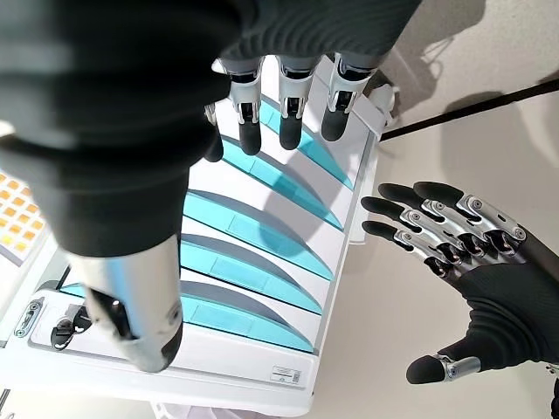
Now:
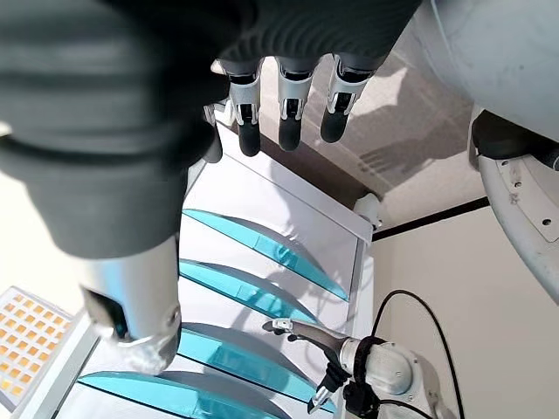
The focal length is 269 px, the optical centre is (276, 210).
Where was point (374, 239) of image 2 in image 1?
[376, 140]
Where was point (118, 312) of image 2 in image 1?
on the gripper
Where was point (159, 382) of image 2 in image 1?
hidden
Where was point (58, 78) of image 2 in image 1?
on the gripper
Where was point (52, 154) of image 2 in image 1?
on the gripper
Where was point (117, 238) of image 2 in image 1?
on the gripper
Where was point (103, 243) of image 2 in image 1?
on the gripper
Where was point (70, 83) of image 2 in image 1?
on the gripper
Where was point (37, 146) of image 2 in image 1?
on the gripper
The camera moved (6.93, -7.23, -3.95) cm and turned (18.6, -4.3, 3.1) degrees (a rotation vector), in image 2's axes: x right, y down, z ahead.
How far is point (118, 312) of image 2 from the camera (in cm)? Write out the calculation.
Match in image 1: it moves with the camera, so can't triangulate
Depth ~ 6.5 cm
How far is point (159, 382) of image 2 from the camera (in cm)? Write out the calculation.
Match in image 1: hidden, so can't triangulate
Depth ~ 44.3 cm
